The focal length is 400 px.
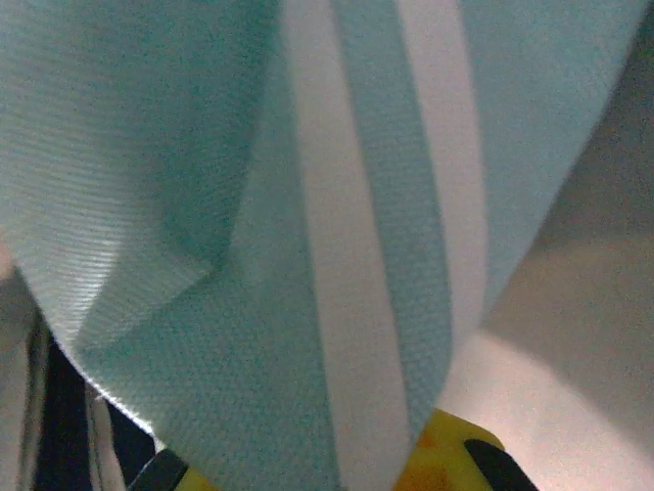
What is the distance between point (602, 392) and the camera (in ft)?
0.40

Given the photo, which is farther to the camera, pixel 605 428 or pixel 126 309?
pixel 605 428

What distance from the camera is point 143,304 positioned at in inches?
2.78

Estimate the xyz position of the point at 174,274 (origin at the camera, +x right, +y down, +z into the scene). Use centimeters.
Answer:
(-2.8, 0.5, 7.1)

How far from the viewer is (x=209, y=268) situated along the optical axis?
0.238 ft

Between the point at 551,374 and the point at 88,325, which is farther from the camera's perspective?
the point at 551,374

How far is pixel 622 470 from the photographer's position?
0.12 m

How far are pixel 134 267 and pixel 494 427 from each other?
14.3cm

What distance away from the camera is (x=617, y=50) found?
9.2 centimetres

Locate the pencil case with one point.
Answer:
(205, 205)

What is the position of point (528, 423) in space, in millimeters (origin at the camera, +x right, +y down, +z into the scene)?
(71, 63, 140)

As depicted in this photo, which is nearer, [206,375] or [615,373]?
[206,375]

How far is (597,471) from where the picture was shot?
0.13 m

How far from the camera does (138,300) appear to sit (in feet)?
0.23

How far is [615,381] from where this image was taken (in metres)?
0.12

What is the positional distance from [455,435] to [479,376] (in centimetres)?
9.5

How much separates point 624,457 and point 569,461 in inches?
0.69
